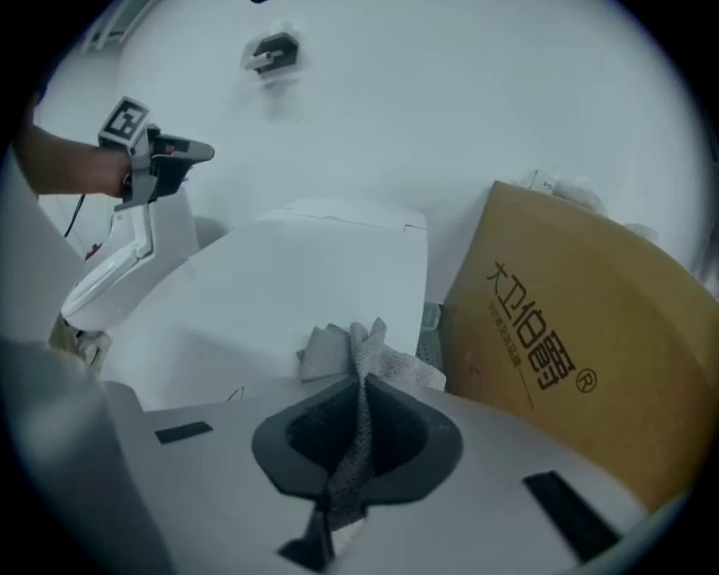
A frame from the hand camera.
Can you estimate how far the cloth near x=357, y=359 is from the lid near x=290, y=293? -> 11.8 cm
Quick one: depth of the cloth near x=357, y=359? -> The cloth near x=357, y=359 sits about 11.4 cm away.
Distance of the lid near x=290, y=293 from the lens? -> The depth is 19.1 cm.
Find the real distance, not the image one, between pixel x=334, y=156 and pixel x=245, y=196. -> Estimated: 47.8 cm.
